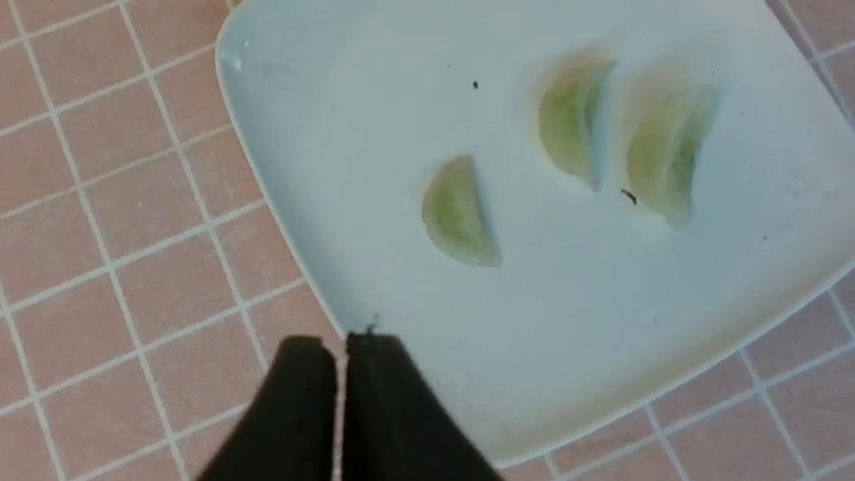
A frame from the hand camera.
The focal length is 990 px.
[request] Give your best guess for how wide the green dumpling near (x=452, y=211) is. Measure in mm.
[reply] 25 mm
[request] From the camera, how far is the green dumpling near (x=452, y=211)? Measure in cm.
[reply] 43.5 cm
